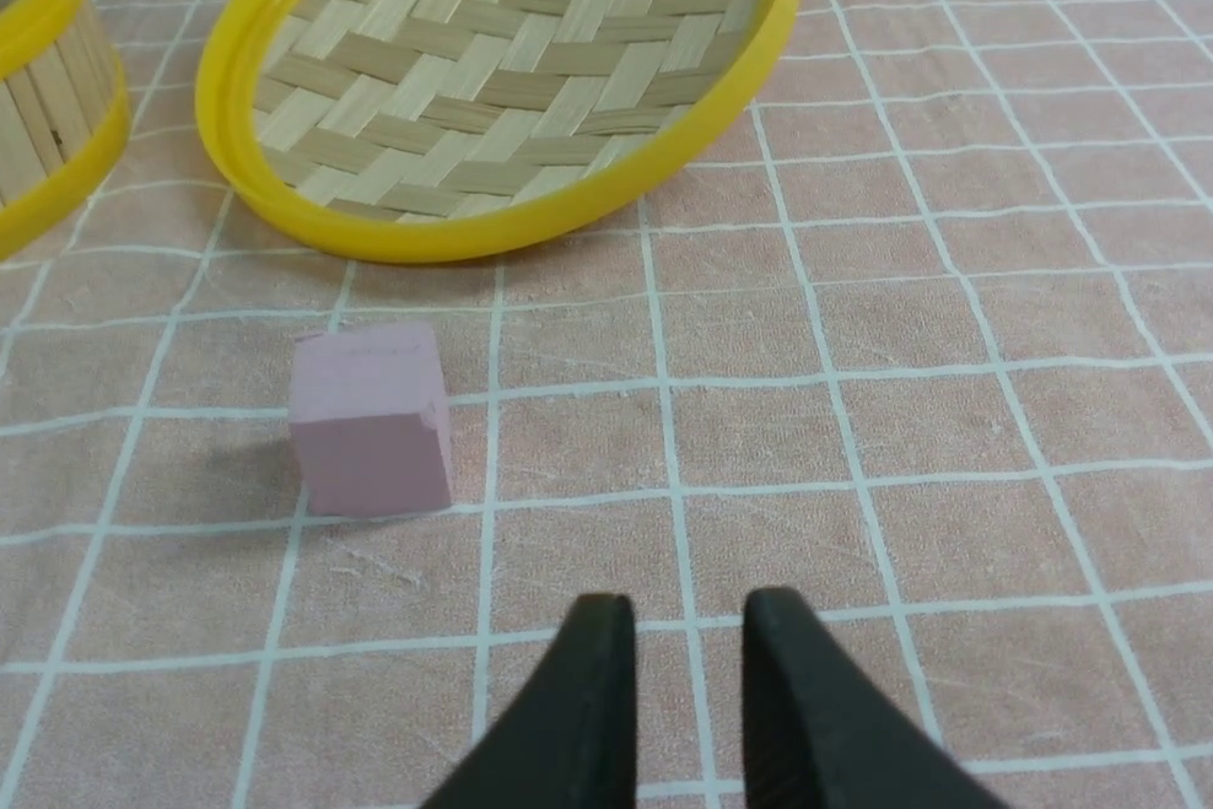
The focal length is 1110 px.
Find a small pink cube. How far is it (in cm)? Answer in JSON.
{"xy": [367, 393], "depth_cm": 26.4}
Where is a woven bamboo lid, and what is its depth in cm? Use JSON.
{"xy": [494, 52], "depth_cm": 42.4}
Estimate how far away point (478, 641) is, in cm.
25.2
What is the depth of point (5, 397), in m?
0.317
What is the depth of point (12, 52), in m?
0.354
